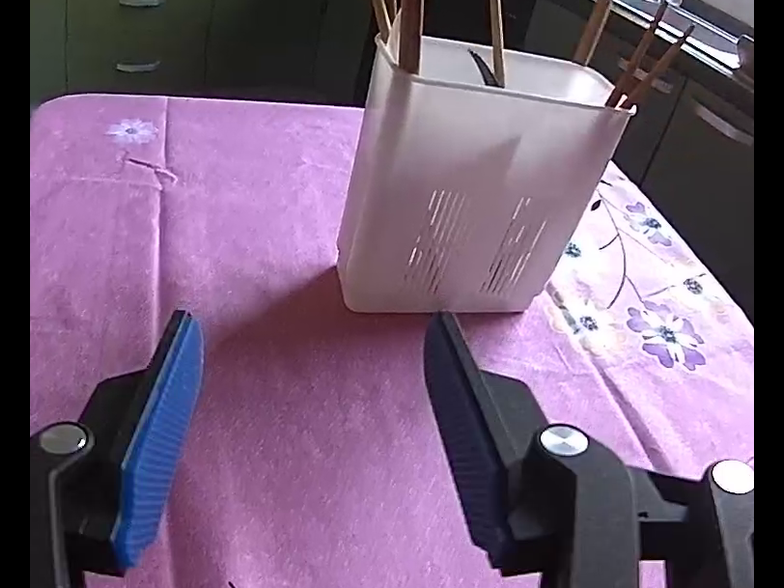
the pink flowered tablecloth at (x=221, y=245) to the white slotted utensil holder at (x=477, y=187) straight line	17.1 cm
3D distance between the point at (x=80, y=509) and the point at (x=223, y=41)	191.3 cm
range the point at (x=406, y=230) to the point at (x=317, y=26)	178.2 cm
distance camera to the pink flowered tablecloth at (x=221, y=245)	37.4 cm
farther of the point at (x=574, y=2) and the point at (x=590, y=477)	The point at (x=574, y=2)
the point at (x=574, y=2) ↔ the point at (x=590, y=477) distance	117.1 cm
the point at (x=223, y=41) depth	171.9 cm
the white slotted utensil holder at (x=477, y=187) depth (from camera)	30.7 cm
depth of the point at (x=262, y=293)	35.3 cm
